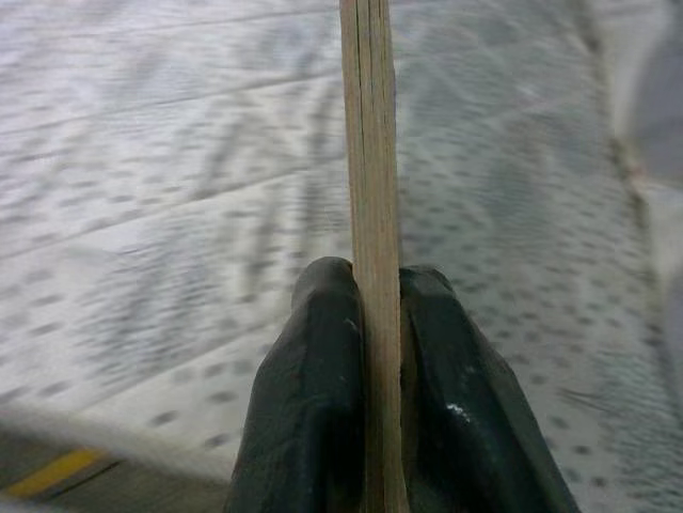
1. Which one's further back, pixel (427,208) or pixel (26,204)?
Pixel (427,208)
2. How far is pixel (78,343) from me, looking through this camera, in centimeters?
Approx. 22.1 cm
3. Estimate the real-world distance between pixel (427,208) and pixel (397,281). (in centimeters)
Approx. 25.7 cm
